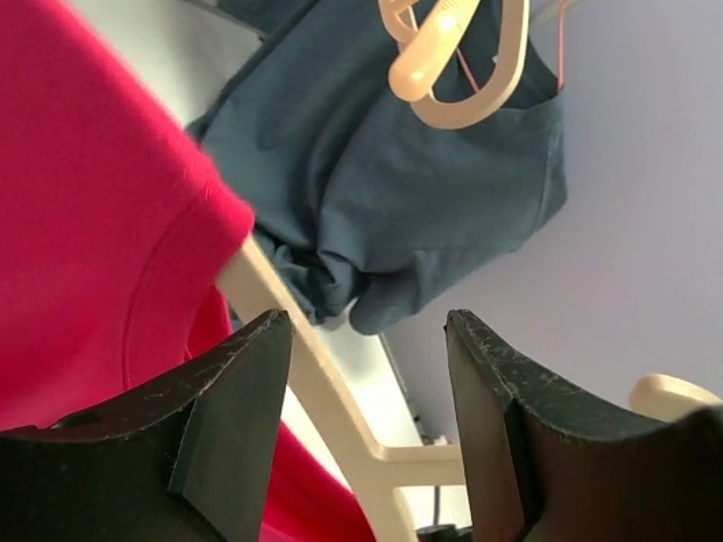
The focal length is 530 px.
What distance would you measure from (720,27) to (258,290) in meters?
0.648

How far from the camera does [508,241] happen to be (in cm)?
59.6

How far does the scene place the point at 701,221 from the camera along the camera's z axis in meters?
0.601

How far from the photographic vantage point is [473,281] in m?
0.752

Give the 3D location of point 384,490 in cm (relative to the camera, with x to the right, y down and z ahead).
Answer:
(0.8, 7.8, 19.0)

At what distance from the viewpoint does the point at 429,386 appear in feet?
2.737

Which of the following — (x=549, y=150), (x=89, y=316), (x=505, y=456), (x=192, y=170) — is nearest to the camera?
(x=505, y=456)

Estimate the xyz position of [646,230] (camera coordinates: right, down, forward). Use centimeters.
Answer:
(34.8, -4.9, 63.1)

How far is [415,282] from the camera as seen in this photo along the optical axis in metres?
0.624

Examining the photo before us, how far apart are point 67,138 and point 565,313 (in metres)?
0.668

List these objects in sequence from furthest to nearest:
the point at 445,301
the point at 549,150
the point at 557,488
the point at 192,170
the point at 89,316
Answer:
the point at 445,301, the point at 549,150, the point at 89,316, the point at 192,170, the point at 557,488

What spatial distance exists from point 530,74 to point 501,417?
1.840 ft

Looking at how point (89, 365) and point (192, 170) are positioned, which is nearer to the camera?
point (192, 170)

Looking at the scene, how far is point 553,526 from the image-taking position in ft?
0.202

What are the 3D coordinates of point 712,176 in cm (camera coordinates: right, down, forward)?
(40.4, -10.9, 58.6)

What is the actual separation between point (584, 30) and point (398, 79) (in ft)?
1.548

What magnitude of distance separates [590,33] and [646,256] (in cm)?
27.8

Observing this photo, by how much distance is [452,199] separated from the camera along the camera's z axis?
601 millimetres

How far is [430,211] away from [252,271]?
48.0 centimetres

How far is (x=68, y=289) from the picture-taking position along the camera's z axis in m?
0.155

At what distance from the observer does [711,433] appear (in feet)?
0.110

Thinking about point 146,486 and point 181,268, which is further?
point 181,268

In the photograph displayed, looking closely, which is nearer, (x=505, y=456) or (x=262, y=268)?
(x=505, y=456)
